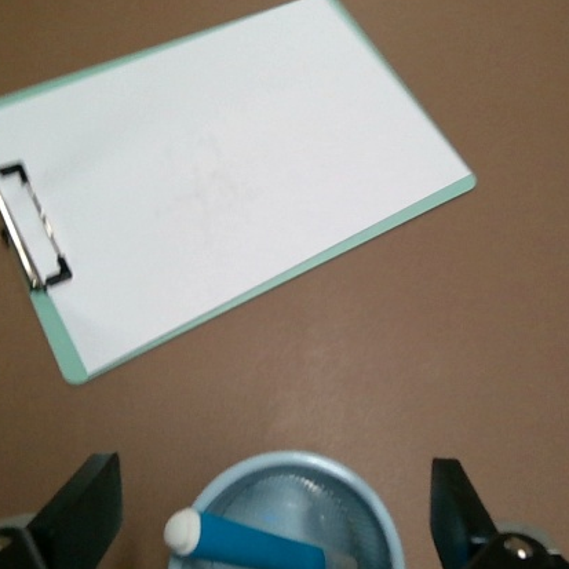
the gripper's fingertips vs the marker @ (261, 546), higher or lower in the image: Higher.
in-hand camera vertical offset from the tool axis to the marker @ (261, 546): Down 5.2 centimetres.
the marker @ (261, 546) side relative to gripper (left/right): Left.
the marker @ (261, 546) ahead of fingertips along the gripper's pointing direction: 4.1 centimetres.
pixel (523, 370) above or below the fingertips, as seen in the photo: Above.
